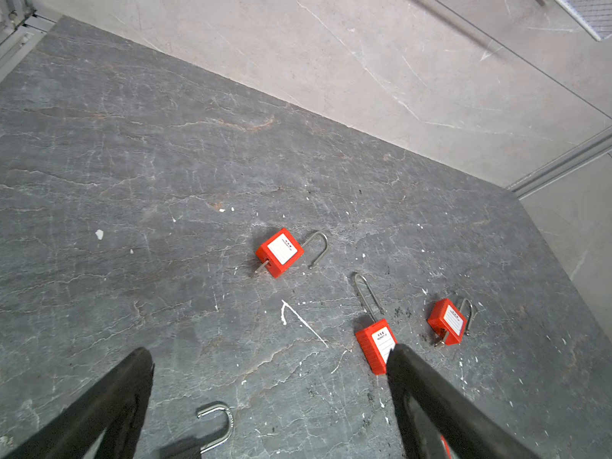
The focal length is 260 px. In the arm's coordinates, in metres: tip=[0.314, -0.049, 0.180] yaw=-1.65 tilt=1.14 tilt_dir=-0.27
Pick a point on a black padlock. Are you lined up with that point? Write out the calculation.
Black padlock: at (218, 423)
Spot straight below the gripper: (196, 398)
Gap right in the picture ≈ 0.021 m
Gap up in the picture ≈ -0.016 m
Picture right, in the arm's axes = (cos(yaw), sin(yaw)) = (cos(-1.65), sin(-1.65)) = (-0.079, -0.997)
Picture up, in the arm's axes = (-sin(yaw), cos(yaw)) = (0.997, -0.079)
Move = gap right × picture right + gap up × picture up = 0.021 × (-0.079, -0.997) + (-0.016) × (0.997, -0.079) = (-0.018, -0.020) m
Goal = tip + move = (0.314, -0.049) + (-0.018, -0.020) = (0.296, -0.069) m
Distance to move = √((-0.018)² + (-0.020)²) = 0.027 m
Lined up (within 0.02 m)? 0.027 ≥ 0.02, so no
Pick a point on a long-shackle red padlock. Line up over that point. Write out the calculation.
Long-shackle red padlock: at (373, 341)
Spot straight below the gripper: (196, 398)
Gap right in the picture ≈ 0.187 m
Gap up in the picture ≈ 0.051 m
Picture right, in the arm's axes = (cos(yaw), sin(yaw)) = (cos(-1.65), sin(-1.65)) = (-0.079, -0.997)
Picture up, in the arm's axes = (-sin(yaw), cos(yaw)) = (0.997, -0.079)
Move = gap right × picture right + gap up × picture up = 0.187 × (-0.079, -0.997) + 0.051 × (0.997, -0.079) = (0.036, -0.190) m
Goal = tip + move = (0.314, -0.049) + (0.036, -0.190) = (0.350, -0.239) m
Distance to move = √(0.036² + (-0.190)²) = 0.193 m
Already lined up (within 0.02 m)? 0.193 ≥ 0.02, so no
